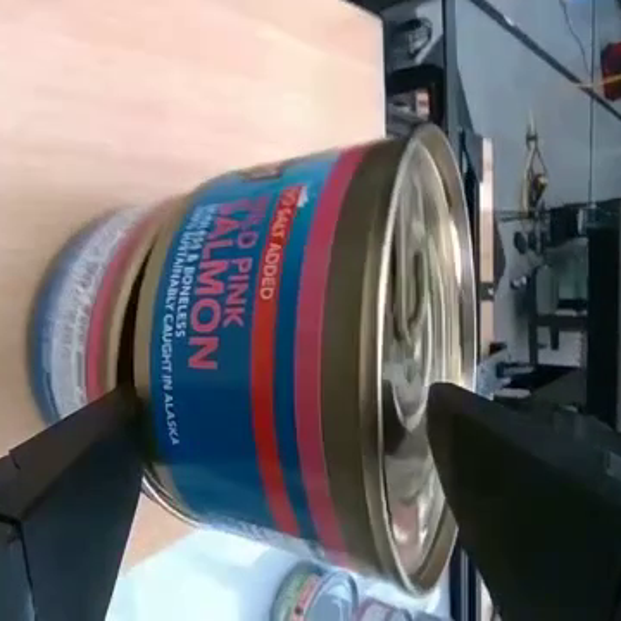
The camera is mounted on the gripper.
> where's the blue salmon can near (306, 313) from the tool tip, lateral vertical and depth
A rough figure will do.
1 mm right, 26 mm up and 15 mm back, gripper frame.
